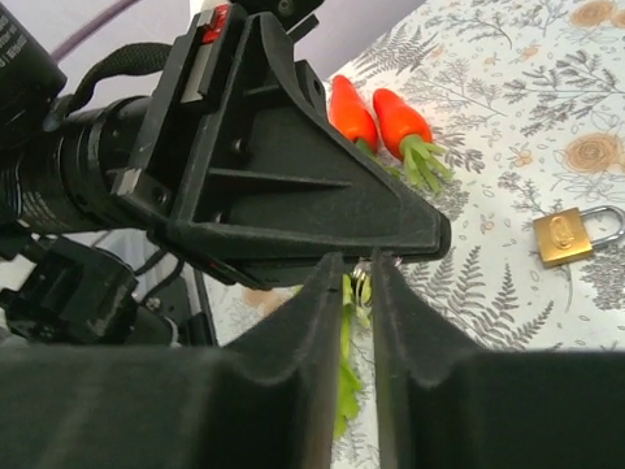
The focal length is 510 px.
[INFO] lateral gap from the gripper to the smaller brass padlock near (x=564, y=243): 13.2 cm to the right
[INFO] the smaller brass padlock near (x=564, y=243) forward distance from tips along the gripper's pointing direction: 10.8 cm
